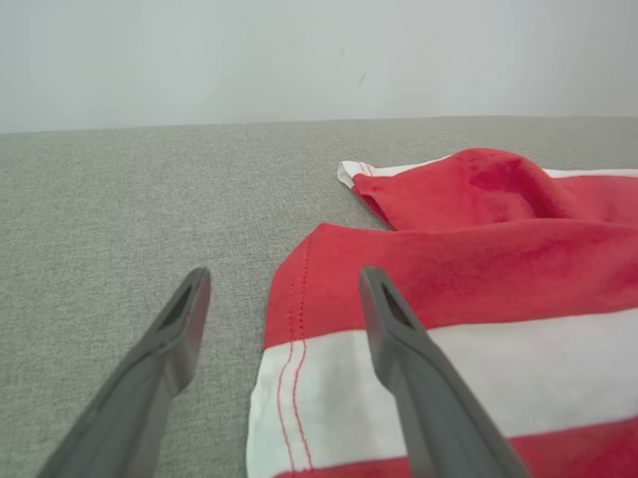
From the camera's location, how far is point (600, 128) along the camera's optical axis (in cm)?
43.8

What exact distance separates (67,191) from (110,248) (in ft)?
0.224

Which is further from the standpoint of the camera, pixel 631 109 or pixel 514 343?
pixel 631 109

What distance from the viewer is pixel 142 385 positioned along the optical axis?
2.63 inches

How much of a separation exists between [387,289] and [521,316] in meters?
0.072

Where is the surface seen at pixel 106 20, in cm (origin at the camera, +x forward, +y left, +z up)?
(40.2, 23.4, 24.2)

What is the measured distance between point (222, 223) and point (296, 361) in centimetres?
9.5

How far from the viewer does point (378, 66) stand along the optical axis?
528 millimetres

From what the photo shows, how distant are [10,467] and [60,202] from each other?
0.145 m

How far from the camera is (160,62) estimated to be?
441 mm

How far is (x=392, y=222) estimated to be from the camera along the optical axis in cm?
20.2

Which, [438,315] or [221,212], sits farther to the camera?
[221,212]

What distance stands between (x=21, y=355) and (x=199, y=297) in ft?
0.276

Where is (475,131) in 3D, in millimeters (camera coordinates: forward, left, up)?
(368, -143, 98)

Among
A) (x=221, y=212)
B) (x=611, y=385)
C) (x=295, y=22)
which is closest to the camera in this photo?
(x=611, y=385)

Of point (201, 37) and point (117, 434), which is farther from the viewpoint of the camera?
point (201, 37)

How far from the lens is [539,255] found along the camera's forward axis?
15.5 cm

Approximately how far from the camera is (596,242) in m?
0.164

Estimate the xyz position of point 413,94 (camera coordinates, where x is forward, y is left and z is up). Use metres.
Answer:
(0.567, -0.133, 0.205)

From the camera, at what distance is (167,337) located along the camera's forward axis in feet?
0.254

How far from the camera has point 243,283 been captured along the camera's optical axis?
16.1 centimetres

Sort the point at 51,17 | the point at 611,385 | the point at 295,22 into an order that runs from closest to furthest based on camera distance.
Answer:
the point at 611,385 → the point at 51,17 → the point at 295,22

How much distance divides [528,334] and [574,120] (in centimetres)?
41.6
